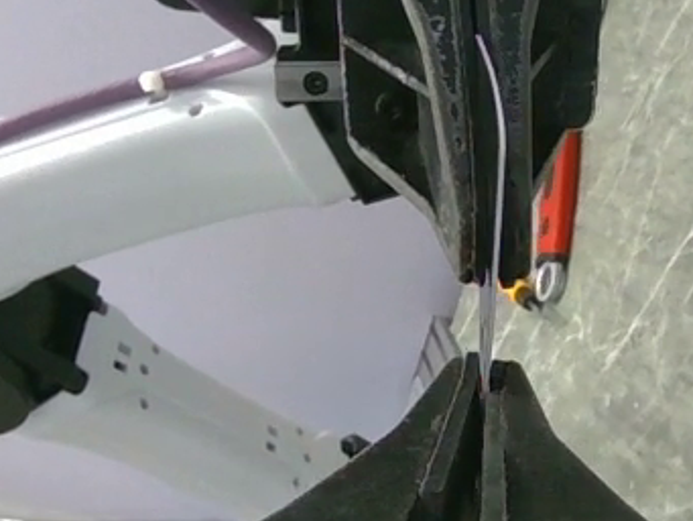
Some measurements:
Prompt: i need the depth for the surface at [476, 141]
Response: About 14.8 cm.

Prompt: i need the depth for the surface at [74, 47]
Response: About 76.9 cm.

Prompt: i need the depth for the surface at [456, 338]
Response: About 82.9 cm.

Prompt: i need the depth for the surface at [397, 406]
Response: About 93.3 cm.

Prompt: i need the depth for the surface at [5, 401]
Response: About 43.1 cm.

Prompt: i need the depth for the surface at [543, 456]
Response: About 9.4 cm.

